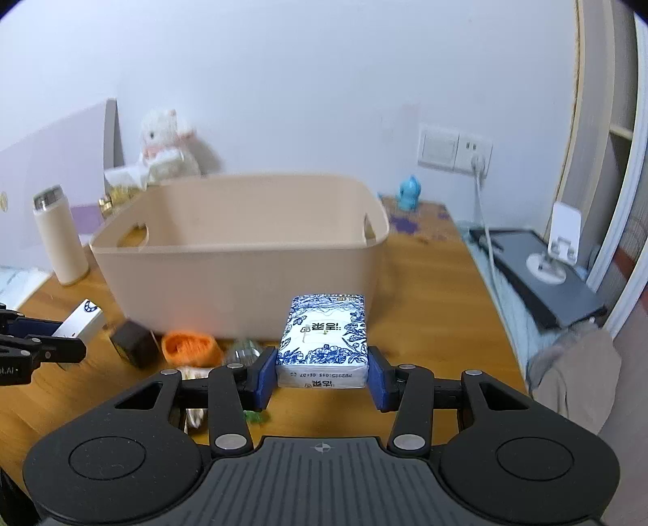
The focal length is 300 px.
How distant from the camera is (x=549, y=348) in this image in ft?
1.223

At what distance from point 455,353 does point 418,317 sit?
0.214ft

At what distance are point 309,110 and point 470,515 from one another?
2.244 feet

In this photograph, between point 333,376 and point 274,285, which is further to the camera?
point 274,285

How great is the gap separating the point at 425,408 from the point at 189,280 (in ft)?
0.712

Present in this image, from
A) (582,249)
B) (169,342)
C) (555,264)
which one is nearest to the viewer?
(169,342)

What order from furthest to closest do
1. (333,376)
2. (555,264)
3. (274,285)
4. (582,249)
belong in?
(582,249), (555,264), (274,285), (333,376)

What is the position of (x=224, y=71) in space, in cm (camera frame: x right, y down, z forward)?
(-22.6, -47.8, 52.7)

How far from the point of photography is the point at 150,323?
27.4cm

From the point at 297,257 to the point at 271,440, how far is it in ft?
0.579

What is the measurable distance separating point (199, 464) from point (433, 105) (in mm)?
688

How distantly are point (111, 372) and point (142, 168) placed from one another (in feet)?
1.447

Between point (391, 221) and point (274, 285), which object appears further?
point (391, 221)

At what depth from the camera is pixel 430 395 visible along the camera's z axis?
0.255 feet

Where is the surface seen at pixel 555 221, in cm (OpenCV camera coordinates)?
(43.2, -11.7, 43.7)

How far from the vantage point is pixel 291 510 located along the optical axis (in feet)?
0.128

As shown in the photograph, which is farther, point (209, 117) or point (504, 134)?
point (209, 117)

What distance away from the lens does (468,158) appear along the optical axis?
58.3cm

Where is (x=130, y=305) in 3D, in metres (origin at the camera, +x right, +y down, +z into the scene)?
(-0.196, 0.022, 0.259)

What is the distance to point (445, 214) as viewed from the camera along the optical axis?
60.4 cm

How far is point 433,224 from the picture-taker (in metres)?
0.552

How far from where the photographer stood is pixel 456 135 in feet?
1.835

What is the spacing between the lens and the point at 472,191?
0.633m
